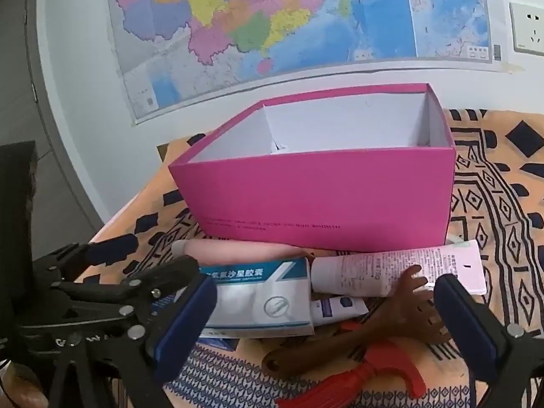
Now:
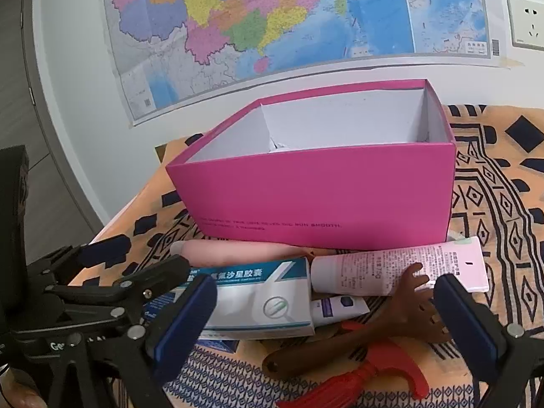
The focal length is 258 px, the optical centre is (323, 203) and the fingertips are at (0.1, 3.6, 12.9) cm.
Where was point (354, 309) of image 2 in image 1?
[354, 309]
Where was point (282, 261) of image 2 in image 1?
[283, 261]
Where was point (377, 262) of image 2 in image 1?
[376, 263]
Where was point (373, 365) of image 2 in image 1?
[371, 365]
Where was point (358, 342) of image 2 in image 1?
[357, 342]
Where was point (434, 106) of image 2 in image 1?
[435, 110]
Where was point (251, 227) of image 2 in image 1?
[253, 227]
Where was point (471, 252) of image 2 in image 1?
[469, 255]
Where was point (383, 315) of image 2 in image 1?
[382, 316]
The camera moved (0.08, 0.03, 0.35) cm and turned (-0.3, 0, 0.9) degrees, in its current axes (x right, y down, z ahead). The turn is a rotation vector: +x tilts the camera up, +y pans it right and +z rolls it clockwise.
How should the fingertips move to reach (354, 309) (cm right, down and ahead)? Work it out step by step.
Same point in image 1: (354, 309)
Lens distortion: small
With the camera's turn undone = (354, 309) rotated by (0.3, 0, -0.9) degrees = (356, 307)
Shift in x = 356 - 354 = 2 px, too small to triangulate
Estimated depth ≈ 18.4 cm
Right of the camera ≈ 2.4 cm
Down from the camera ≈ 8.1 cm
From the fingertips = (right, down, depth) - fingertips = (2.4, 8.1, 18.4) - (0.1, 3.6, 12.9) = (2.3, 4.5, 5.5) cm
Between the fingers? no
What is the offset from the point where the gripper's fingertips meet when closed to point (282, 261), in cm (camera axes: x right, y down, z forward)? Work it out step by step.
Same point in image 1: (283, 261)
Lens distortion: small
With the camera's turn undone = (283, 261) rotated by (0.3, 0, -0.9) degrees = (284, 260)
Shift in x = 284 - 282 = 2 px, too small to triangulate
Estimated depth ≈ 20.7 cm
Right of the camera = (x - centre x) × depth / focal length = (282 - 323) × 20.7 / 258 = -3.3 cm
Down from the camera = (y - centre y) × depth / focal length = (261 - 203) × 20.7 / 258 = 4.7 cm
From the fingertips = (right, down, depth) - fingertips = (-3.3, 4.7, 20.7) - (0.1, 3.6, 12.9) = (-3.4, 1.1, 7.8) cm
Between the fingers? no
